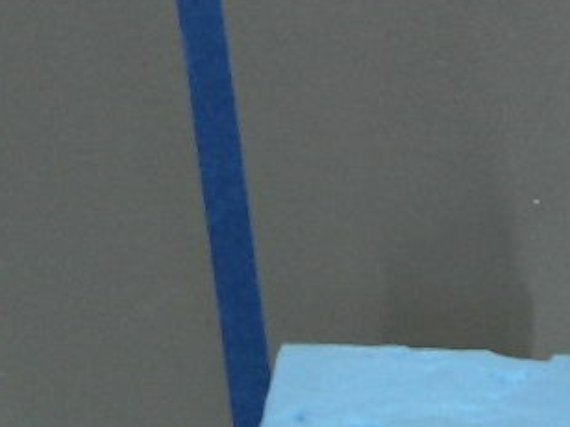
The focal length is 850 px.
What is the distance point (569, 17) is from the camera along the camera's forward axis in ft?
0.585

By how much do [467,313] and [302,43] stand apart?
7.1cm

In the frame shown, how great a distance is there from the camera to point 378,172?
0.189 meters

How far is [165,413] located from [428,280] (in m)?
0.067

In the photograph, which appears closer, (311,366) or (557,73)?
(311,366)

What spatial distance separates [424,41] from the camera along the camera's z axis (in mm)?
183

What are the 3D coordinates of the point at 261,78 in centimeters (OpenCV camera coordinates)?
(-0.5, -3.0, 18.9)

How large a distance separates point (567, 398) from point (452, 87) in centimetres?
7.5

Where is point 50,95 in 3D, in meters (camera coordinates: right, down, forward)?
(-0.052, -0.027, 0.195)

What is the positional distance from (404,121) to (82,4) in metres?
0.076

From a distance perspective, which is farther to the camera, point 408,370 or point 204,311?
point 204,311

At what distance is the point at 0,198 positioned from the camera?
20.1 cm

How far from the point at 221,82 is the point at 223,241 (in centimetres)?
3.6

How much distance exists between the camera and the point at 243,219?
7.65 inches

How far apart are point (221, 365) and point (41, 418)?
44 millimetres

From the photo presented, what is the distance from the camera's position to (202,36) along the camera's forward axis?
0.620 feet

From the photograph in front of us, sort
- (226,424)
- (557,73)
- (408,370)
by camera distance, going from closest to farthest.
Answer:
(408,370)
(557,73)
(226,424)

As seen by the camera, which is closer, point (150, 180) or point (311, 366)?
point (311, 366)

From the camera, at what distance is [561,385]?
14.1cm

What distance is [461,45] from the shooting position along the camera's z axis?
0.598 ft

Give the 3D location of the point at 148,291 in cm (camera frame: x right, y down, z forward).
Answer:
(-3.0, 1.7, 20.0)

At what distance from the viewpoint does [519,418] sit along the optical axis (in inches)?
5.08

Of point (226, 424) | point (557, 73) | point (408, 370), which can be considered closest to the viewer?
point (408, 370)
